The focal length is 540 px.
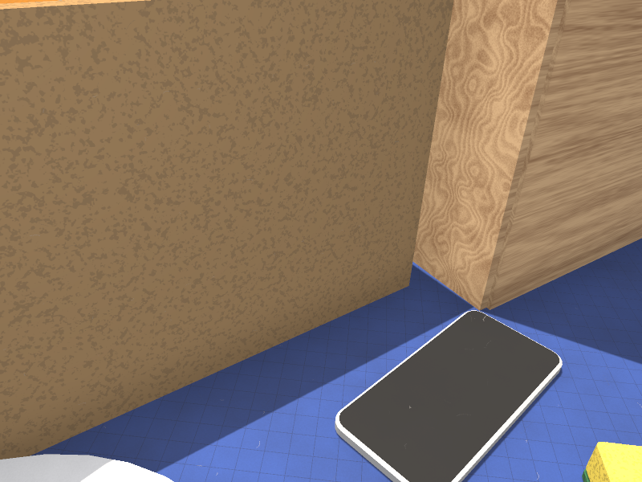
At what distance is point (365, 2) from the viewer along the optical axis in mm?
285

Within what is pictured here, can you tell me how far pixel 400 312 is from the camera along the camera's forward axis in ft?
1.329

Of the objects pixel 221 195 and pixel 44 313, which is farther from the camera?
pixel 221 195

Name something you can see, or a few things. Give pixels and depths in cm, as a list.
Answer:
- phone (448, 401): 32.4 cm

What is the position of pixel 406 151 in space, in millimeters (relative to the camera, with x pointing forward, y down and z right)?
(358, -59, 56)

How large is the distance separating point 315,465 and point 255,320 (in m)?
0.097

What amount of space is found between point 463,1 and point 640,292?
0.891 feet

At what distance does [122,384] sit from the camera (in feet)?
1.003

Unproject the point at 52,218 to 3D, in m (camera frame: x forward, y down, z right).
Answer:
(0.239, -0.010, -0.118)

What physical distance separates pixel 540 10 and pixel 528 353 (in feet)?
0.696

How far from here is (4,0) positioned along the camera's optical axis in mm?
269

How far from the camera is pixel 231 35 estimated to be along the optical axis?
9.83 inches

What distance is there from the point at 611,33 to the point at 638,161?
0.141 metres

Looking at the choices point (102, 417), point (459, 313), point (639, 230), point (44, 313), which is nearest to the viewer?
point (44, 313)

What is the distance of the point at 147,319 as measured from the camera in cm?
29.5

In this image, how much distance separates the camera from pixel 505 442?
1.018 ft

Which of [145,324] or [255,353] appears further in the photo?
[255,353]

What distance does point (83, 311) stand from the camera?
0.886ft
